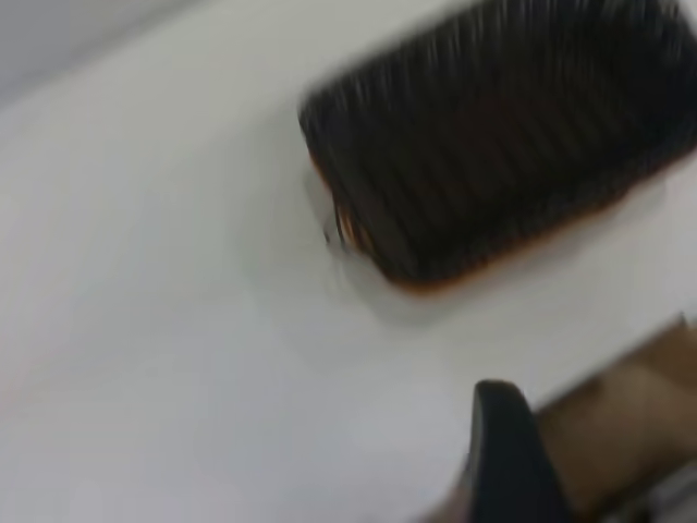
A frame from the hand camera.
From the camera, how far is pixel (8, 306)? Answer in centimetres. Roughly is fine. Approx. 63 centimetres.
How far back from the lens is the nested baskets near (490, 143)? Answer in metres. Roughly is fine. Approx. 0.60 metres.
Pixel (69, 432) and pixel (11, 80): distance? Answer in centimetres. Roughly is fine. Approx. 37 centimetres.
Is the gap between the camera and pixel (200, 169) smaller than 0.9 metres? Yes.
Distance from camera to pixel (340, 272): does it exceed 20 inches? Yes.
